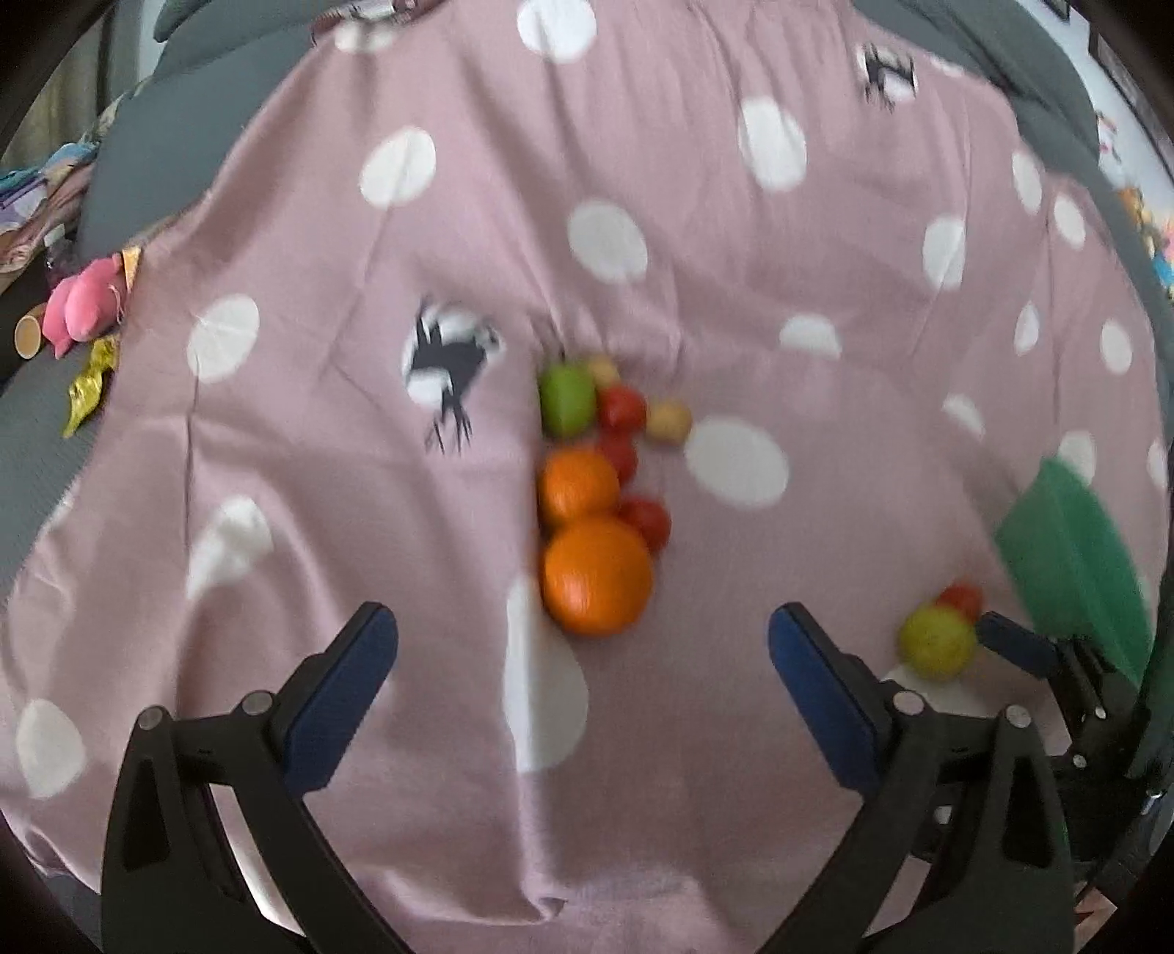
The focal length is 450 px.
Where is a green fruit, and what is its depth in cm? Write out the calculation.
Pixel: (564, 385)
Opposite edges: (565, 364), (571, 437)
Size in the image = sqrt((571 - 565)^2 + (437 - 364)^2) = 73 px
Actual size: about 4.4 cm
Distance = focal length * actual size / size in the image = 450 * 4.4 / 73 = 27.1 cm
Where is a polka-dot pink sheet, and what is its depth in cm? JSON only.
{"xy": [808, 233], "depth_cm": 30.2}
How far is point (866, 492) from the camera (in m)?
0.260
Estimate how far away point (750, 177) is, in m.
0.279
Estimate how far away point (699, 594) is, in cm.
20.2
